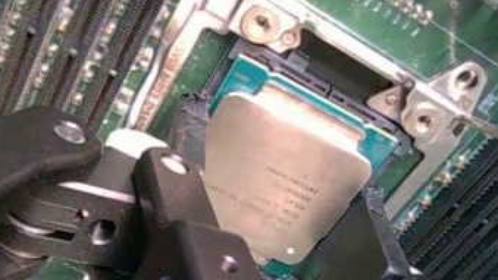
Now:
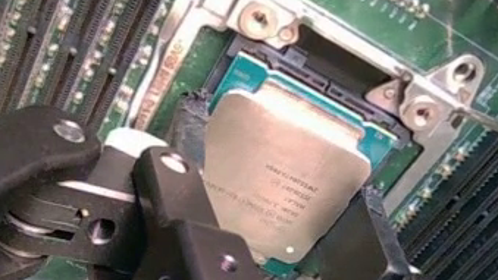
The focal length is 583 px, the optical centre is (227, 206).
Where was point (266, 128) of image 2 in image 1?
[267, 130]
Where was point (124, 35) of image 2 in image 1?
[124, 37]
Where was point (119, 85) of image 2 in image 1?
[119, 87]
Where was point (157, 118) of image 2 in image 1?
[158, 120]
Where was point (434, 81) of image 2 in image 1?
[436, 88]
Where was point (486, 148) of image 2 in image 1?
[487, 156]
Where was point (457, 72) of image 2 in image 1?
[459, 79]
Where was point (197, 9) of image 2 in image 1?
[199, 12]
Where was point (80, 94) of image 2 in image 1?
[79, 95]
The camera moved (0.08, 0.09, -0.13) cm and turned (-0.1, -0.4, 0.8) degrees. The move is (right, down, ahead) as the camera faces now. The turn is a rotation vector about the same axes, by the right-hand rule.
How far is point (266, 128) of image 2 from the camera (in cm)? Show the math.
Match in image 1: (267, 130)
Lens distortion: small
Corrected for the turn = (267, 130) rotated by (0.1, 0.4, -0.8) degrees = (270, 128)
Shift in x = 270 − 266 = 4 px, too small to triangulate
Depth ≈ 14.1 cm
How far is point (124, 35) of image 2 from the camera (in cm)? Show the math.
Match in image 1: (124, 37)
Lens distortion: small
Corrected for the turn = (124, 37) rotated by (0.1, 0.4, -0.8) degrees = (126, 38)
Shift in y = 38 − 35 = 3 px, too small to triangulate
Depth ≈ 13.6 cm
